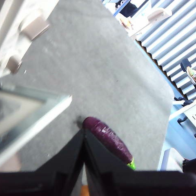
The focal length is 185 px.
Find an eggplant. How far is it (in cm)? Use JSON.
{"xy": [106, 138], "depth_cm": 40.2}
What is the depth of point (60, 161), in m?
0.09
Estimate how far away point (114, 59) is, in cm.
68.3
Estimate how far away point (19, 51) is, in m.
0.28
